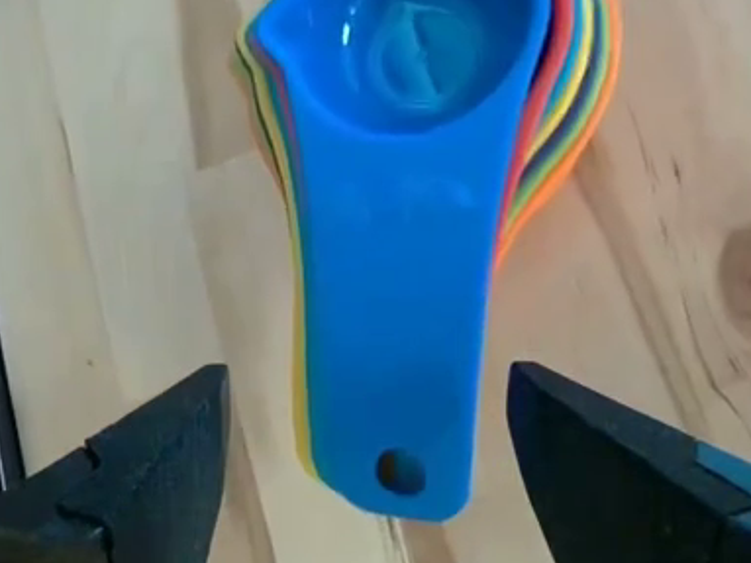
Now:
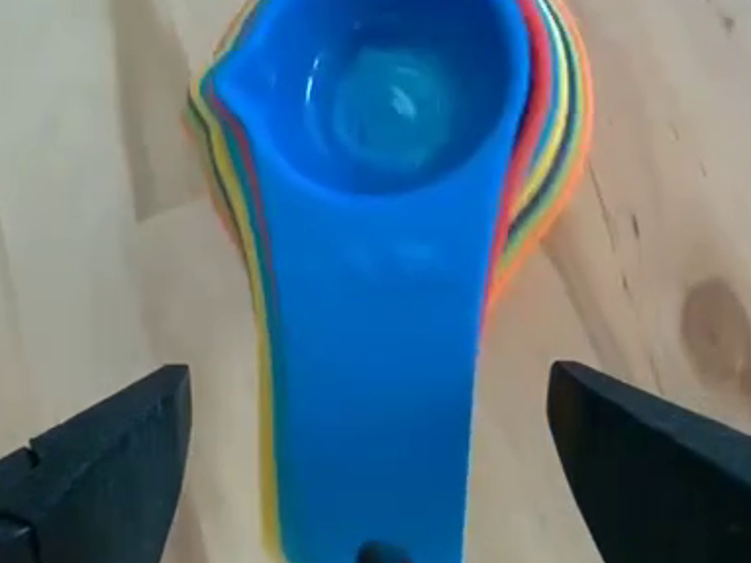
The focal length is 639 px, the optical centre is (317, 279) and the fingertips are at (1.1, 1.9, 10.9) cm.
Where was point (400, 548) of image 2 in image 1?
[415, 456]
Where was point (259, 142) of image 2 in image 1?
[296, 83]
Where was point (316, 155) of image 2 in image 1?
[350, 96]
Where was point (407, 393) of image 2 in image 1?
[422, 319]
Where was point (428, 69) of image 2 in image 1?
[455, 14]
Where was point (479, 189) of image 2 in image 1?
[494, 126]
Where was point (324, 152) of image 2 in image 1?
[357, 93]
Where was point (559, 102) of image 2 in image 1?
[582, 41]
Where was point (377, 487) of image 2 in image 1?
[395, 402]
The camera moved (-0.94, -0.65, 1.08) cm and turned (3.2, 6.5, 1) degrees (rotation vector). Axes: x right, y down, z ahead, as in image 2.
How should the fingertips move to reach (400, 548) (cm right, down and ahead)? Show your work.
Match in image 1: (415, 456)
Lens distortion: small
Corrected for the turn = (415, 456) rotated by (-3.2, -6.5, -1) degrees = (346, 492)
Disparity in y = 492 - 548 = -56 px
Pixels from centre = 492 - 279 = 213 px
Depth = (focal length · move down - pixels from centre · move ahead) / disparity = (639 · (-0.65) - 213 · 1.08) / (-56) = (-415.35 - 230.04) / (-56) = -645.39 / (-56) = 11.5 cm
Right of the camera = (x - centre x) · depth / focal length = (400 - 317) · 11.5 / 639 = 1.5 cm
Down from the camera = (y - centre y) · depth / focal length = (548 - 279) · 11.5 / 639 = 4.8 cm
From the fingertips = (right, down, depth) - fingertips = (1.5, 4.8, 11.5) - (1.1, 1.9, 10.9) = (0.4, 2.9, 0.6) cm
Between the fingers? no
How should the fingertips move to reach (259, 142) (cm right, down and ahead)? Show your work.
Match in image 1: (296, 83)
Lens distortion: small
Corrected for the turn = (296, 83) rotated by (-3.2, -6.5, -1) degrees = (221, 121)
Disparity in x = 221 - 259 = -38 px
Pixels from centre = 221 - 317 = -96 px
Depth = (focal length · move right - pixels from centre · move ahead) / disparity = (639 · (-0.94) - (-96) · 1.08) / (-38) = (-600.66 - (-103.68)) / (-38) = -496.98 / (-38) = 13.1 cm
Right of the camera = (x - centre x) · depth / focal length = (259 - 317) · 13.1 / 639 = -1.2 cm
Down from the camera = (y - centre y) · depth / focal length = (142 - 279) · 13.1 / 639 = -2.8 cm
From the fingertips = (right, down, depth) - fingertips = (-1.2, -2.8, 13.1) - (1.1, 1.9, 10.9) = (-2.3, -4.7, 2.2) cm
Between the fingers? no
